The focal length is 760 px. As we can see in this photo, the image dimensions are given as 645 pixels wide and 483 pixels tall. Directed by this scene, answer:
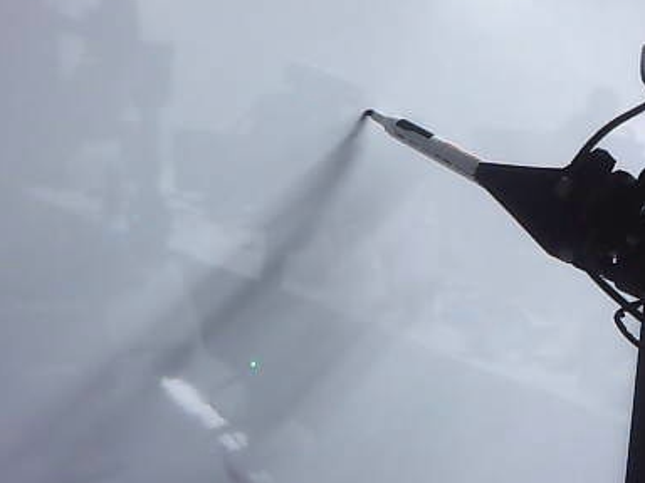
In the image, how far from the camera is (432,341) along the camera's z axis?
0.575 metres

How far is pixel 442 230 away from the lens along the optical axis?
563 millimetres

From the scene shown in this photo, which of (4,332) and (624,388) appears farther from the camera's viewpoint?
(624,388)

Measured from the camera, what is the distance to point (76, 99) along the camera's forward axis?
41.2 centimetres

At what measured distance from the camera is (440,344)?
1.902ft

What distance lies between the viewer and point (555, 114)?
0.606 m

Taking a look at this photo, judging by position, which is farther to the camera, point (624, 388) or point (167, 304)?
point (624, 388)

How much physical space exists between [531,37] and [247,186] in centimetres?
26.4

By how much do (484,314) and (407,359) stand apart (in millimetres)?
80

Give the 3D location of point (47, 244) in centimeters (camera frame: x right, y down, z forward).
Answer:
(-14.7, 0.1, 41.9)

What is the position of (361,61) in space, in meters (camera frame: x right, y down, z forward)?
(0.026, -0.120, 0.502)

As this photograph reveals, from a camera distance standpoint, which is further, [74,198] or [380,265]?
[380,265]

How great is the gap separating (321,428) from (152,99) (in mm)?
252

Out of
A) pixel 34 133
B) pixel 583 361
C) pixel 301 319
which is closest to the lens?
pixel 34 133

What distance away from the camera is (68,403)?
439 mm

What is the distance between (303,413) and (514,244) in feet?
0.716

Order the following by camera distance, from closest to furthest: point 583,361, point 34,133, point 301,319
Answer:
point 34,133 < point 301,319 < point 583,361

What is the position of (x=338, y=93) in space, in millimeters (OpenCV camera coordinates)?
(10, -98, 497)

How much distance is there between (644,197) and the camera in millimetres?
374

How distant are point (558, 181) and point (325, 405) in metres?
0.236

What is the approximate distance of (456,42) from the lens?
541mm

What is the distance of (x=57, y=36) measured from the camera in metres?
0.402

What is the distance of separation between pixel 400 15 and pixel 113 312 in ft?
0.882
